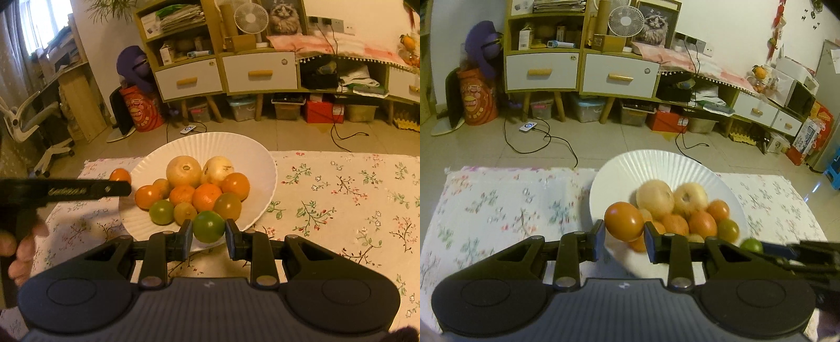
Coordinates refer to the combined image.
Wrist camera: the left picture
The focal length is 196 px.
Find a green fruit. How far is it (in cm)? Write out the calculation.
Location: (209, 227)
Opposite edges: (208, 210), (208, 243)
Span in pixels = 243 - 210 = 33 px
True span ≈ 2.5 cm
Depth = focal length · true span / span in pixels = 196 · 2.5 / 33 = 14.8 cm
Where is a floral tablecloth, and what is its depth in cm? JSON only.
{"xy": [341, 197], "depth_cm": 20.8}
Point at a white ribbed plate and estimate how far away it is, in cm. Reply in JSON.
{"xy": [262, 163], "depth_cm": 24.5}
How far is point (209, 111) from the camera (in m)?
1.13
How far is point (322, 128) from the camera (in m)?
0.87
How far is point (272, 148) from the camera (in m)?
0.85
